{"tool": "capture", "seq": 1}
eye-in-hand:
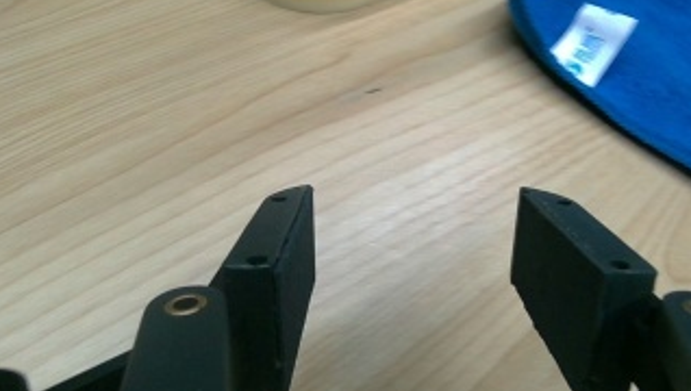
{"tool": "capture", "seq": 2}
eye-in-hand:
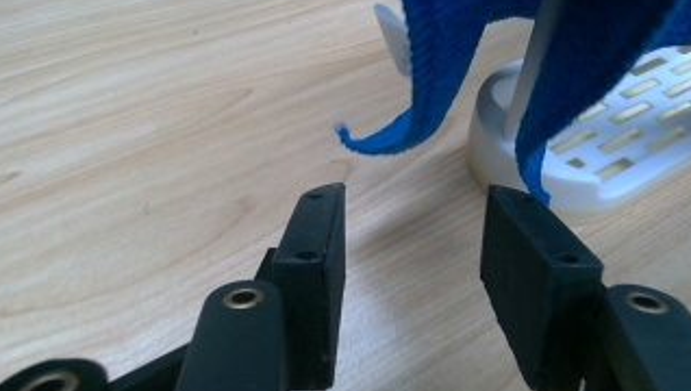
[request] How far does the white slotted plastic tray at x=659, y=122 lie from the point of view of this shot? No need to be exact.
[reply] 7 inches
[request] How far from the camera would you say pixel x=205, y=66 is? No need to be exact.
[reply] 9 inches
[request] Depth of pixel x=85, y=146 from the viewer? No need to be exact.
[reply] 8 inches
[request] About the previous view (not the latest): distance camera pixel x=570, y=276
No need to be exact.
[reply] 3 inches
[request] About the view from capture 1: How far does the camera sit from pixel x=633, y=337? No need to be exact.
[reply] 3 inches
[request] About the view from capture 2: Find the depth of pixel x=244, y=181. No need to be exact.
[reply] 7 inches
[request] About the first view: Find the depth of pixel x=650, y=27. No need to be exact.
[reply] 8 inches
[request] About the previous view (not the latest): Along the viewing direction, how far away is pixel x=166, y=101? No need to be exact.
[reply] 7 inches
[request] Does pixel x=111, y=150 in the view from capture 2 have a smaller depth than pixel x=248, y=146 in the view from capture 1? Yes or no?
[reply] no
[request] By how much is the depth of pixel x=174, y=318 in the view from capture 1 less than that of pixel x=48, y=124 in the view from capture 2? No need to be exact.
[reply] 6 inches
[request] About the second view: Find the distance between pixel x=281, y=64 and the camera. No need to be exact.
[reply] 9 inches
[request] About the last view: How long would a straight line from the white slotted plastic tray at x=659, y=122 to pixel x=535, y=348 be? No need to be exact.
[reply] 6 inches
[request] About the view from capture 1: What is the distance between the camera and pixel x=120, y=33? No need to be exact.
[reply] 7 inches
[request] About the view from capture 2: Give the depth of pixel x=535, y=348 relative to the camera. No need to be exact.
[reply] 3 inches
